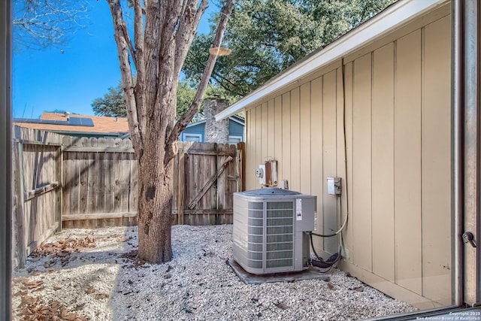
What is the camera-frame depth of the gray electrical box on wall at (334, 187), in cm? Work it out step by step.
Edge pixels: (334, 177), (334, 195)
Actual span across the view ~ 17.9 cm
Apparent span = 195 - 177 = 18 px
Focal length ~ 300 px
Depth = focal length * actual span / apparent span = 300 * 17.9 / 18 = 298.3 cm
